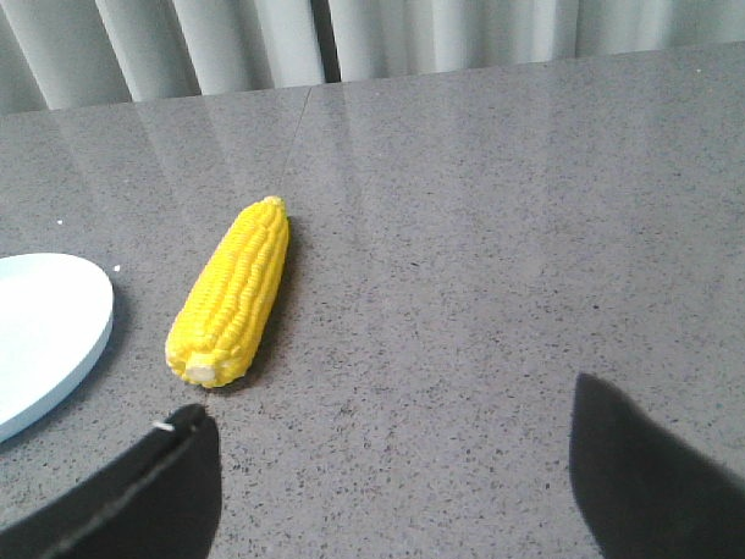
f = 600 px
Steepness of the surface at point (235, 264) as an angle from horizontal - 11 degrees
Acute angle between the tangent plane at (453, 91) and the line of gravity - 90 degrees
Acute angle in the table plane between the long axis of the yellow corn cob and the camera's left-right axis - 79 degrees
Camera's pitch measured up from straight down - 51 degrees
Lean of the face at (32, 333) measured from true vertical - 88 degrees
